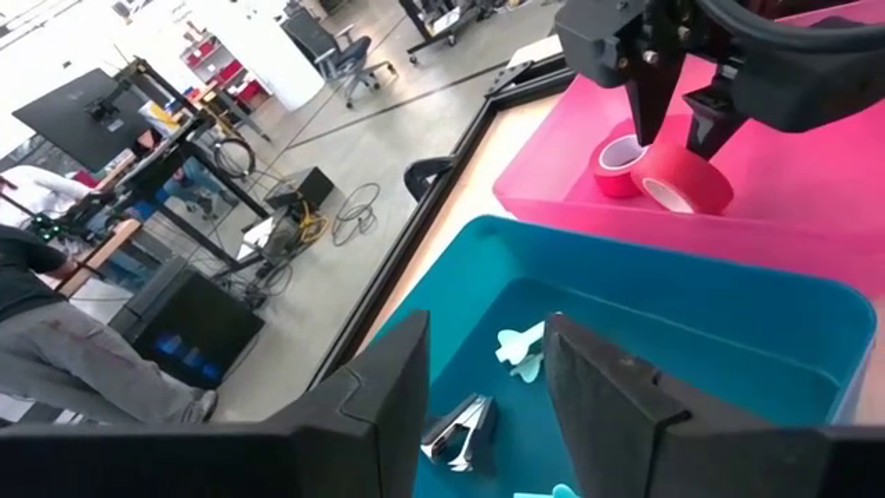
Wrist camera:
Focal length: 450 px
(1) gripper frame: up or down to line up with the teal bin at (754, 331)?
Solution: Down
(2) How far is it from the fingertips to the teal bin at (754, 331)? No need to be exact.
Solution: 192 mm
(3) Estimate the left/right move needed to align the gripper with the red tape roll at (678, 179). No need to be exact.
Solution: Right 137 mm
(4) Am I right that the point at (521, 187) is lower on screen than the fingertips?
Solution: No
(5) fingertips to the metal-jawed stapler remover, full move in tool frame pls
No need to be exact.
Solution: Left 3 mm; down 163 mm; forward 140 mm
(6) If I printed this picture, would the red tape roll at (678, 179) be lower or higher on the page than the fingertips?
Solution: Higher
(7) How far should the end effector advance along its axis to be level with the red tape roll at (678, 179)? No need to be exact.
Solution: 187 mm
